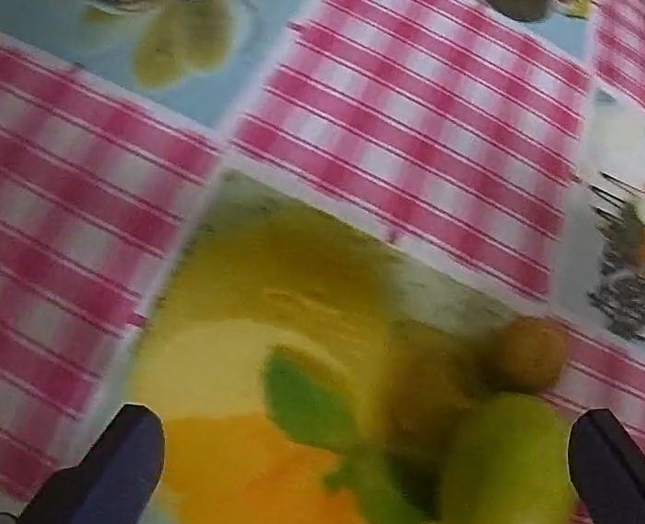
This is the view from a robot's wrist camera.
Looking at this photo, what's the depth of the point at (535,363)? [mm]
About 157mm.

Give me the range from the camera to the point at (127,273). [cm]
The point at (127,273) sits about 15.5cm away.

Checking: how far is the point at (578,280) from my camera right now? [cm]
That's 19.5cm.

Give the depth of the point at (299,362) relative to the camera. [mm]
Looks like 159mm.

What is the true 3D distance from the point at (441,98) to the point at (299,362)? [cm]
roughly 11.5cm

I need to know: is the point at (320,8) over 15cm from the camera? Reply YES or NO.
YES

